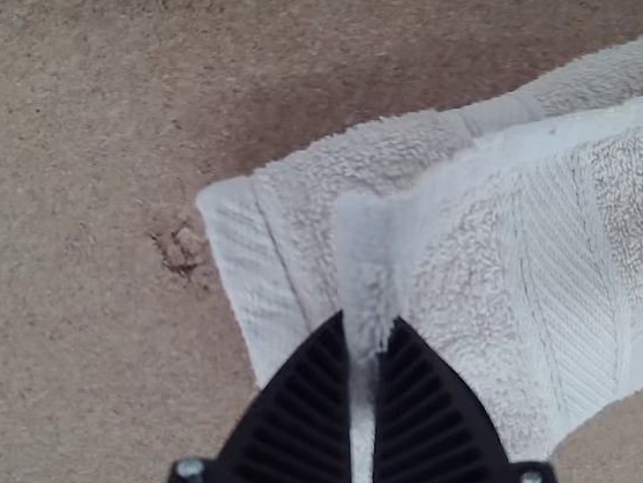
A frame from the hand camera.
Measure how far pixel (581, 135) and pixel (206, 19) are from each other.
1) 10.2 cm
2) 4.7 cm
1)
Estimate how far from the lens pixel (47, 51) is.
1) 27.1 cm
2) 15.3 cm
2)
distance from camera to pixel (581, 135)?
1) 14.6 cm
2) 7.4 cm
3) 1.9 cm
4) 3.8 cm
1)
